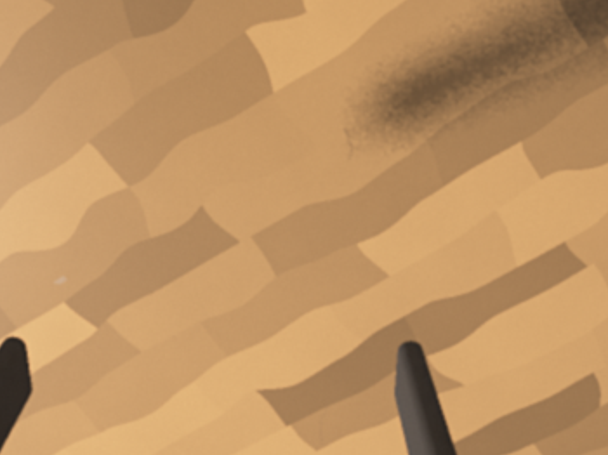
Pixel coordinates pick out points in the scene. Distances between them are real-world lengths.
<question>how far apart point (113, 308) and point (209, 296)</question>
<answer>roughly 0.8 inches</answer>
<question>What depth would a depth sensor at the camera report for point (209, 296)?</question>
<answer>roughly 6.2 inches</answer>
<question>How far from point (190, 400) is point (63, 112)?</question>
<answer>roughly 2.7 inches</answer>
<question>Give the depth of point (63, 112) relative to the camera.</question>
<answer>roughly 5.5 inches</answer>
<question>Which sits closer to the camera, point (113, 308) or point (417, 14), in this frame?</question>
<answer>point (417, 14)</answer>
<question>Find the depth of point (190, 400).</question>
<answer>roughly 6.6 inches</answer>
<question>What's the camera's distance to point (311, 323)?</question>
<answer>roughly 6.3 inches</answer>
